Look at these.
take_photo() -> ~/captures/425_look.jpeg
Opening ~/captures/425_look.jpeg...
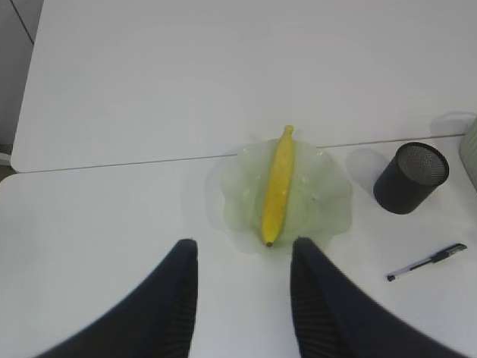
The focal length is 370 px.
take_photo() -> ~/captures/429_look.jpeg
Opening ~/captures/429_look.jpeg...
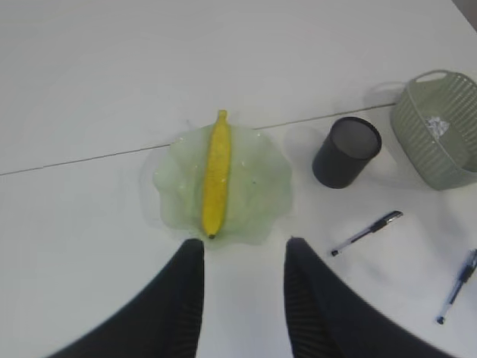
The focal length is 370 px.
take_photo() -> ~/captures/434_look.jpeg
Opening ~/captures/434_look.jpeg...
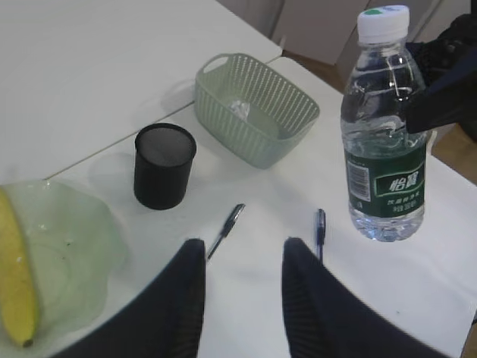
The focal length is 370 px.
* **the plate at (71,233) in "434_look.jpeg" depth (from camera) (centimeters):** 49.3
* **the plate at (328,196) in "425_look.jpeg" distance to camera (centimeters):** 63.9
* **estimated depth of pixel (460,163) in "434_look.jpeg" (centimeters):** 199.6
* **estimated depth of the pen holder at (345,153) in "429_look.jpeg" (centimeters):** 55.9
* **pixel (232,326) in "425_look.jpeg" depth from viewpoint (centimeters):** 54.5
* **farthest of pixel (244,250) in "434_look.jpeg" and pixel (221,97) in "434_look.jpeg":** pixel (221,97) in "434_look.jpeg"
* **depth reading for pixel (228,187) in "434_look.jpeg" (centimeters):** 61.6
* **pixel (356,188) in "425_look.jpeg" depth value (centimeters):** 67.4
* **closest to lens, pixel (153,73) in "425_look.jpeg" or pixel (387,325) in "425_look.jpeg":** pixel (387,325) in "425_look.jpeg"
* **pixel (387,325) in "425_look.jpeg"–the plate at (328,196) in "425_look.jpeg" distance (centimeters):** 58.0
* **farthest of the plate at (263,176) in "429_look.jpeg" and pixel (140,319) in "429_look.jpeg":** plate at (263,176) in "429_look.jpeg"
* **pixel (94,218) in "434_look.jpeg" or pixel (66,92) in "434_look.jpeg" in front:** pixel (94,218) in "434_look.jpeg"
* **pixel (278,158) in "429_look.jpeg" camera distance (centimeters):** 60.6
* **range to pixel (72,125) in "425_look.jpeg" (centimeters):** 71.4
